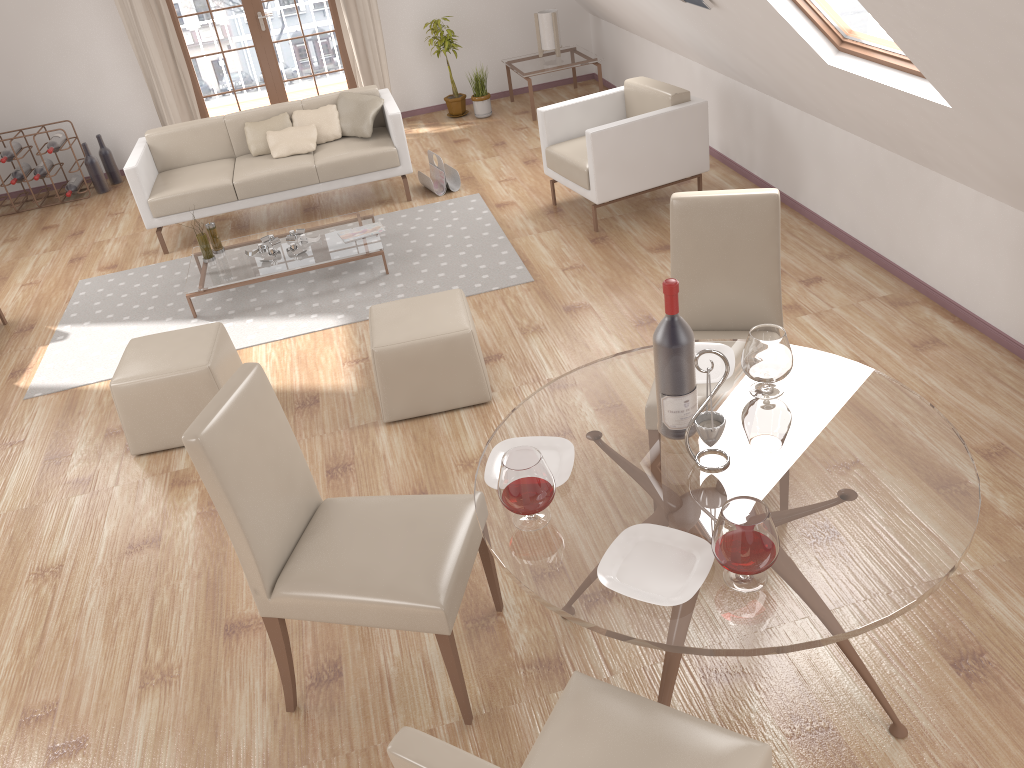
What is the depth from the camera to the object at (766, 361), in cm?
238.3
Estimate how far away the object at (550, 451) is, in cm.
227.7
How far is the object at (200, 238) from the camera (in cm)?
537.0
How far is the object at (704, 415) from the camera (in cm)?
212.4
